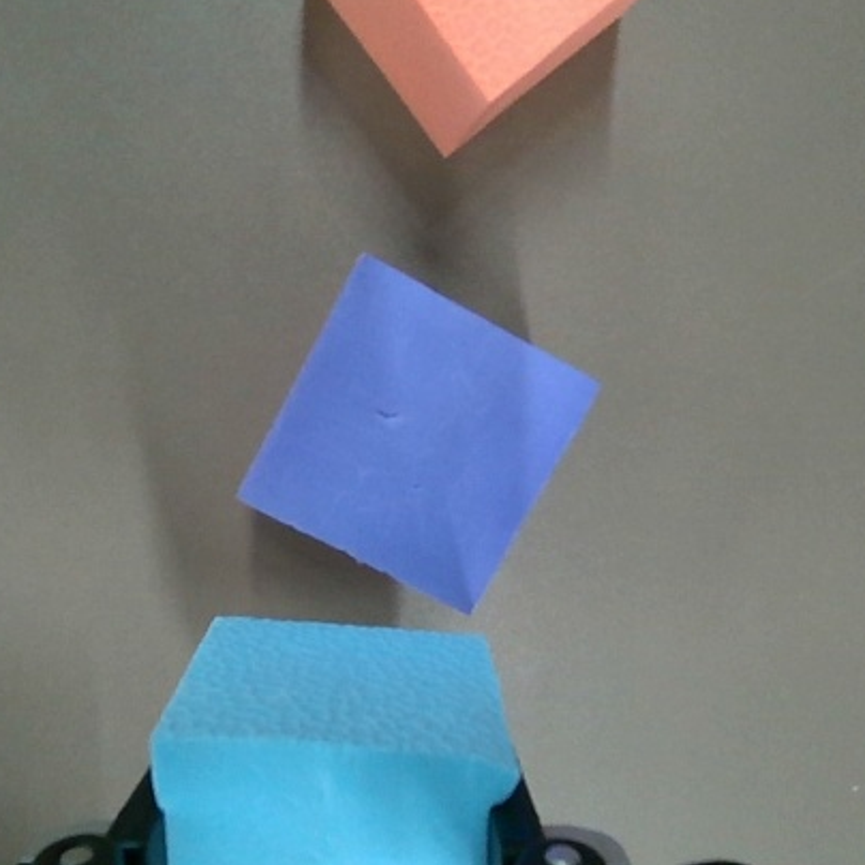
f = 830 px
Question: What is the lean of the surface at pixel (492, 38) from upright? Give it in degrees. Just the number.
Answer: 88

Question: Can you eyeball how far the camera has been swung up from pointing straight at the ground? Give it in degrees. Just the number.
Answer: 11

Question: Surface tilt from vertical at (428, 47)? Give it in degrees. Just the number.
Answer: 1

